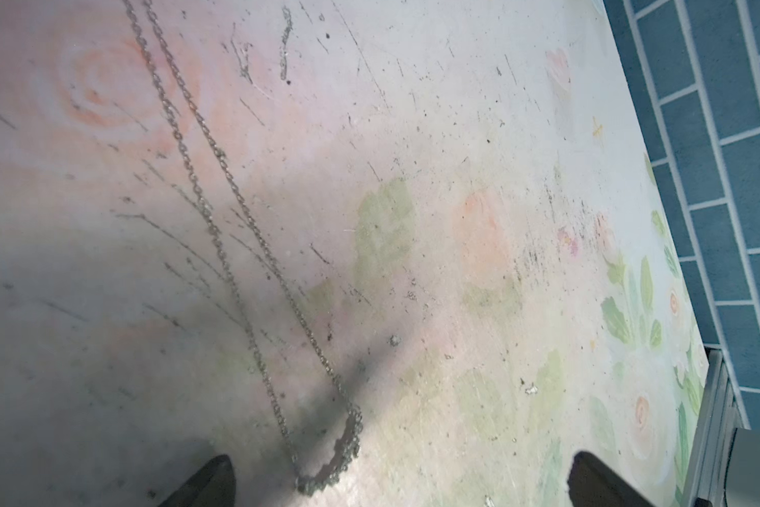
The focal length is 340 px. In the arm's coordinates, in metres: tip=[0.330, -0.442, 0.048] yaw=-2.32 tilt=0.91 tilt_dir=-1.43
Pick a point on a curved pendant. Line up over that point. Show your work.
Curved pendant: at (353, 440)
Going straight down, the gripper lands at: (344, 433)
Offset right in the image ≈ 0.004 m
Offset up in the image ≈ -0.003 m
Image right, in the arm's axes = (cos(yaw), sin(yaw)) = (cos(-2.32), sin(-2.32)) = (-0.681, -0.732)
Image up, in the arm's axes = (-sin(yaw), cos(yaw)) = (0.732, -0.681)
Move = offset right × image right + offset up × image up = 0.004 × (-0.681, -0.732) + (-0.003) × (0.732, -0.681) = (-0.005, -0.001) m
Target = tip + move = (0.330, -0.442) + (-0.005, -0.001) = (0.325, -0.443) m
Length of the move = √((-0.005)² + (-0.001)²) = 0.005 m
Already lined up (within 0.02 m)? 0.005 < 0.02, so yes
